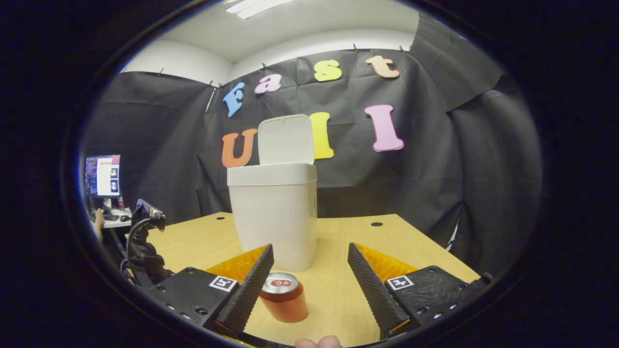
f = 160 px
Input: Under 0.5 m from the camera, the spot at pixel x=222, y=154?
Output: no
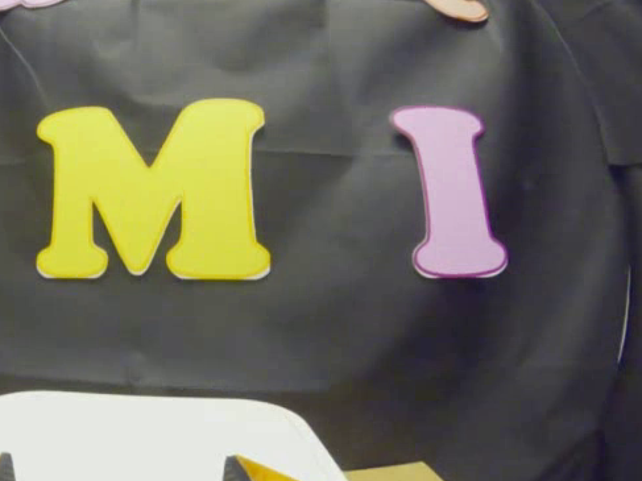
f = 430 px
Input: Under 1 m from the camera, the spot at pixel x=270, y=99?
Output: yes
